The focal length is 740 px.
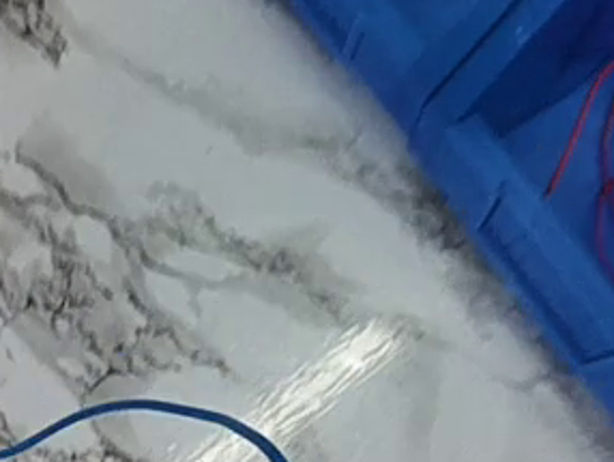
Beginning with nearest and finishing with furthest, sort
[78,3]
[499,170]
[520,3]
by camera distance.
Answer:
1. [520,3]
2. [499,170]
3. [78,3]

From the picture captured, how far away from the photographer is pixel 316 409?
0.877 feet

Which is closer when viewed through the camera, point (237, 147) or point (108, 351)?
point (108, 351)

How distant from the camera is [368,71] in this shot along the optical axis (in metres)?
0.280

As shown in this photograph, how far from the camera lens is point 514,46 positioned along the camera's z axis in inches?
9.07

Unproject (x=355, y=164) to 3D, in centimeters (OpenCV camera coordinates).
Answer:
(2.0, -2.8, 30.7)

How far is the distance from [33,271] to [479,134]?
6.86 inches

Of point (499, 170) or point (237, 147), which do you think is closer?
point (499, 170)

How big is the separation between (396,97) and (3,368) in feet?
0.585

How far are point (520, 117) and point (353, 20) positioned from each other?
0.087m

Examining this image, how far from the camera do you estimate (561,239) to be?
243 millimetres

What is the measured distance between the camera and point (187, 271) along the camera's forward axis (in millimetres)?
281

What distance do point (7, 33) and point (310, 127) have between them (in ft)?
0.476

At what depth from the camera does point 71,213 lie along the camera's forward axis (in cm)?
28.3

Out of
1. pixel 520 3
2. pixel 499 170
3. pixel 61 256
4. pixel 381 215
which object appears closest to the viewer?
pixel 520 3

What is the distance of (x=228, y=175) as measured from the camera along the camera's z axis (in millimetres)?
298

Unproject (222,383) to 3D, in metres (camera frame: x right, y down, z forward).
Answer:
(-0.031, 0.056, 0.267)

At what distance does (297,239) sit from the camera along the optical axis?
29.1 cm

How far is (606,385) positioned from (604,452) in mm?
43

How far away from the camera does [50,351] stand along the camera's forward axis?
262mm

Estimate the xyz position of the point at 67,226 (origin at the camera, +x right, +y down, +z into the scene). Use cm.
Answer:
(-9.4, -0.1, 28.1)

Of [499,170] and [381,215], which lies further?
[381,215]

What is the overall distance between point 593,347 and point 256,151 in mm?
153
